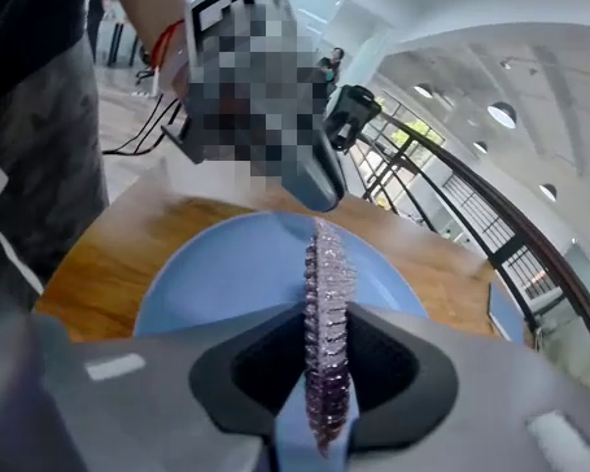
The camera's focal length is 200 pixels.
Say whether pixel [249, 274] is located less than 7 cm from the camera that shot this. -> No.
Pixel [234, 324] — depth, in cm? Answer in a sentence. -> In camera coordinates, pixel [234, 324] has a depth of 7.9 cm.
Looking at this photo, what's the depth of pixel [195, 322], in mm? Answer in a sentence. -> In this image, the depth of pixel [195, 322] is roughly 130 mm.
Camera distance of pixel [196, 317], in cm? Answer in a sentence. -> The depth of pixel [196, 317] is 13.1 cm.
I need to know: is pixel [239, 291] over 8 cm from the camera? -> Yes.
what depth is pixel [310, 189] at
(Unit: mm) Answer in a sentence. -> Pixel [310, 189] has a depth from the camera of 151 mm.
